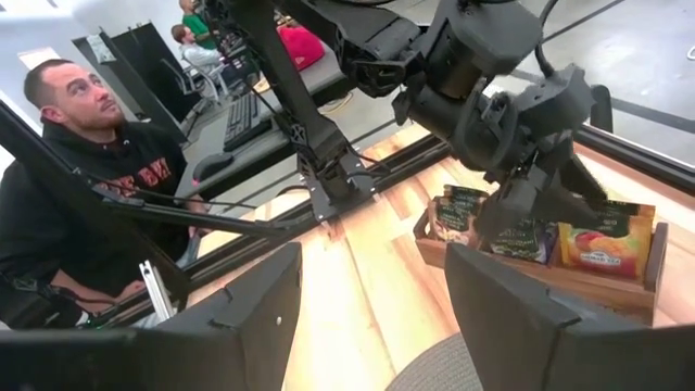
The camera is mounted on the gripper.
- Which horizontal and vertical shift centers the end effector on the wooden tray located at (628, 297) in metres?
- 0.242 metres right, then 0.136 metres down.
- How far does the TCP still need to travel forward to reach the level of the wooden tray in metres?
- 0.164 metres.
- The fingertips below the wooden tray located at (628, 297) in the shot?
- No.
